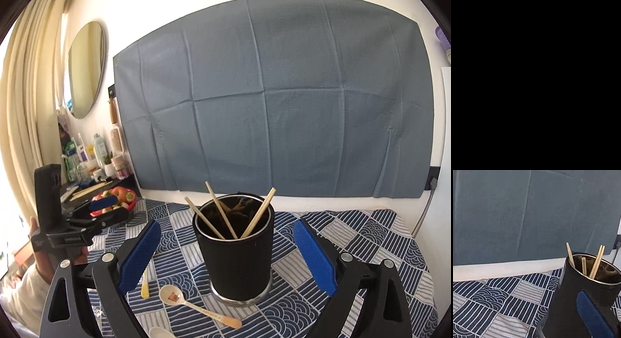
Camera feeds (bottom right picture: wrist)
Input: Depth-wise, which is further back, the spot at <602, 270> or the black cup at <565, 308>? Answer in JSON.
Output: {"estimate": "spot at <602, 270>"}
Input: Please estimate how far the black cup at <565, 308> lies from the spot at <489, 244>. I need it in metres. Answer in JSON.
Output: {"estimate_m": 0.300}
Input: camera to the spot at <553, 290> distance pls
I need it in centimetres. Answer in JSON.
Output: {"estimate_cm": 43.9}
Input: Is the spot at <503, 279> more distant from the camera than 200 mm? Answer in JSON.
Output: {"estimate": true}
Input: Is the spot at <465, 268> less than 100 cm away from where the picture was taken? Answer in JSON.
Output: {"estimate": true}
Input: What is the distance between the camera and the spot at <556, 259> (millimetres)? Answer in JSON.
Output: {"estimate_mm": 619}
